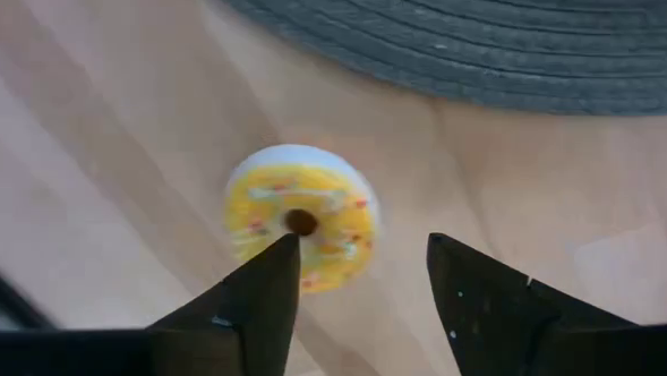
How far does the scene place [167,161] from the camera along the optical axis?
12.0 cm

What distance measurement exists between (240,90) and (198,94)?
0.013 metres

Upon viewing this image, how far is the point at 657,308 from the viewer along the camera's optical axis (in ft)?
0.404

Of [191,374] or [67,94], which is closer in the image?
[191,374]

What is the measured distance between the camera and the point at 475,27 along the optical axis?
0.306ft

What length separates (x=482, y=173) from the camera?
4.33 inches

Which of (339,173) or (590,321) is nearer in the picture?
(590,321)

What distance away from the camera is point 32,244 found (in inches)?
5.60

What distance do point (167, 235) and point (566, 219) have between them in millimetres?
134

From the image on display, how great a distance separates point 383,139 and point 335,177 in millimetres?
22

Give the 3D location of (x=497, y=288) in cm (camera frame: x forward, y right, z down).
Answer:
(7.2, 3.2, 2.0)

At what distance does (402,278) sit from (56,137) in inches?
4.95

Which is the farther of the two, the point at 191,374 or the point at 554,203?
the point at 554,203

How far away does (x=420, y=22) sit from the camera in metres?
0.094

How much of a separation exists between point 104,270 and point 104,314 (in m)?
0.025

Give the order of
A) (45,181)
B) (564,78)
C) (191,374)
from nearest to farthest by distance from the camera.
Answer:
1. (191,374)
2. (564,78)
3. (45,181)

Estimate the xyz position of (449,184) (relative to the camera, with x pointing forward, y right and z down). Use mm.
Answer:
(112, 35, -1)

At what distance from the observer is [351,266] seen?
0.353 ft

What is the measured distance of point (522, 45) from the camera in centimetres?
9.4

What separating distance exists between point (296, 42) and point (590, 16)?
7.4cm

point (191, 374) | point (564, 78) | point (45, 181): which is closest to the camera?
point (191, 374)

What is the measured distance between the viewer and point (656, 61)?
0.301ft

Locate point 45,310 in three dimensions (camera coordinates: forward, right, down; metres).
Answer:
(0.158, -0.124, 0.053)
